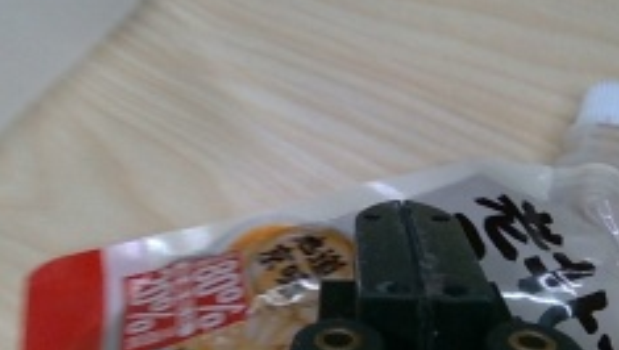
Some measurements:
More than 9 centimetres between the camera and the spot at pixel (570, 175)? Yes
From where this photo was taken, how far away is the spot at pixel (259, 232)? Estimated at 14.6 centimetres.
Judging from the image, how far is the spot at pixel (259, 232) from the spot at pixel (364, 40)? Looks like 7.4 centimetres.
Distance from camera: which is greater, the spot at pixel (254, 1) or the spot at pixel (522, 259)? The spot at pixel (254, 1) is farther.
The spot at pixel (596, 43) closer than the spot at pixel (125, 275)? No
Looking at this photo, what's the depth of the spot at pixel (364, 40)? Roughly 18.3 centimetres from the viewpoint.
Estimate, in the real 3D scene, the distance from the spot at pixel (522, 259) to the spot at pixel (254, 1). Roughly 12.1 centimetres in a straight line.
